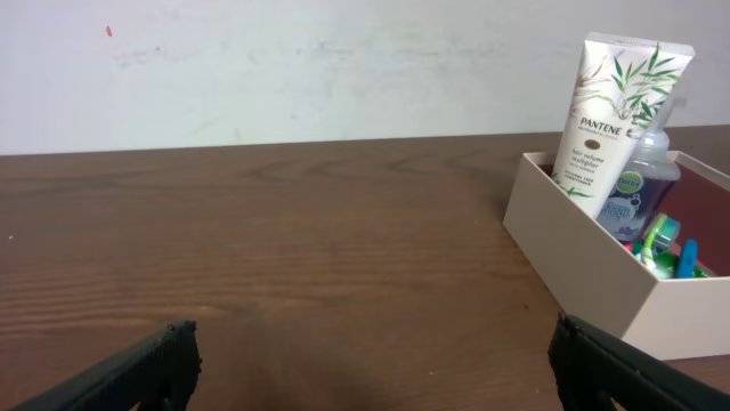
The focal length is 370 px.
Operator: How far would I have to move to get from point (640, 159) to point (645, 365) in a straight line (mm)? A rough figure will do.
Robot: 350 mm
Operator: From the camera's point of view, which is nearer: point (640, 159) or point (645, 365)?
Robot: point (645, 365)
Operator: please estimate depth for point (386, 238)
(in mm) A rough figure will do.
Robot: 408 mm
Operator: how far away is point (464, 370) from point (25, 145)
(in mm) A rough figure will do.
Robot: 652 mm
Operator: Point (260, 313) — depth (mm)? A rough figure will do.
Robot: 313 mm
Operator: I want to know how far point (25, 145) is from the camera. (in mm) A rough figure will do.
Robot: 527 mm
Operator: Judging from the image, how far is point (260, 313) from point (221, 177) (mm)? A rough figure will do.
Robot: 255 mm
